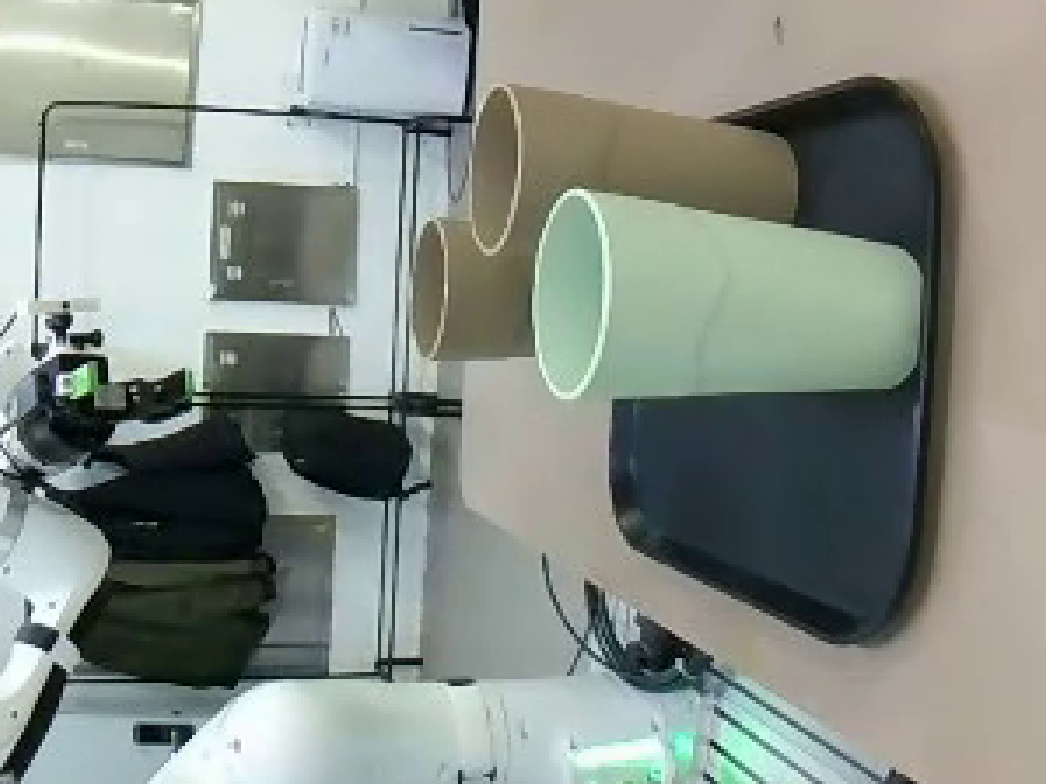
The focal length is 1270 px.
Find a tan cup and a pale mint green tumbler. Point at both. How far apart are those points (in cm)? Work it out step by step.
Tan cup: at (543, 145), depth ≈ 57.4 cm
Pale mint green tumbler: at (662, 302), depth ≈ 47.4 cm
Offset across the image ≈ 9.5 cm
Depth offset = 57.4 - 47.4 = 10.0 cm
Total distance = sqrt(offset across the image^2 + depth offset^2) = sqrt(9.5^2 + 10.0^2) = 13.8 cm
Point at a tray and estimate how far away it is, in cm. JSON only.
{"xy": [785, 502], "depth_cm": 63.6}
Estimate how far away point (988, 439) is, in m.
0.48
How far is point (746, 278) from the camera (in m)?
0.48
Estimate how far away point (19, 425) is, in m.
1.09
